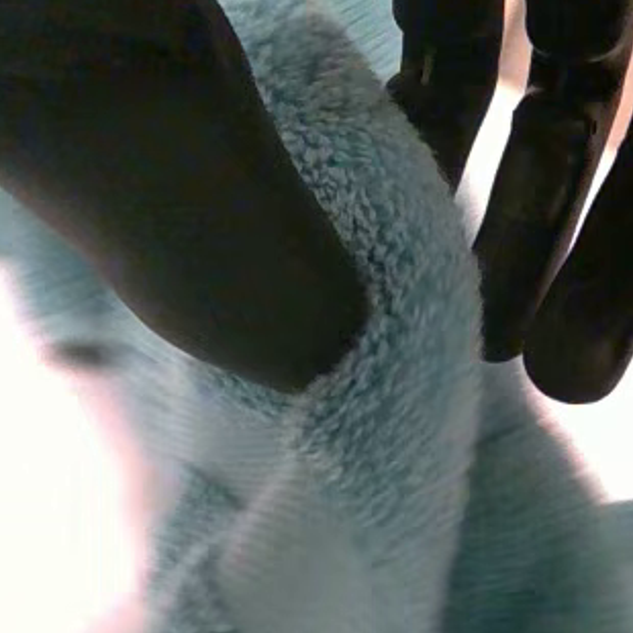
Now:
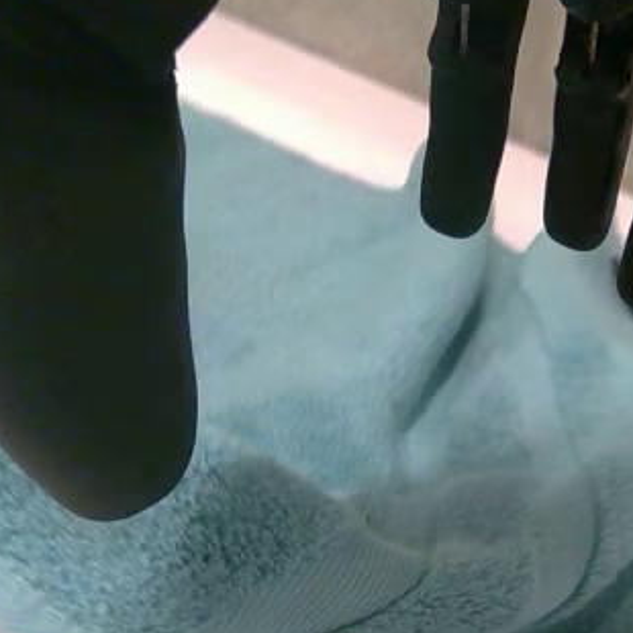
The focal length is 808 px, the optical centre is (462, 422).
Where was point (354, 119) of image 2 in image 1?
out of view
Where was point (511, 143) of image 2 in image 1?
out of view
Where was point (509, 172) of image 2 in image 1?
out of view
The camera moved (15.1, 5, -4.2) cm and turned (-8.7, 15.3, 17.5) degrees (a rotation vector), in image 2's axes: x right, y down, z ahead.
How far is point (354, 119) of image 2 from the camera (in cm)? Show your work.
Same point in image 1: out of view, so can't triangulate
Estimated depth ≈ 65.4 cm
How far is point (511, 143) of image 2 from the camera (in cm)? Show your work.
Same point in image 1: out of view, so can't triangulate
Estimated depth ≈ 70.3 cm
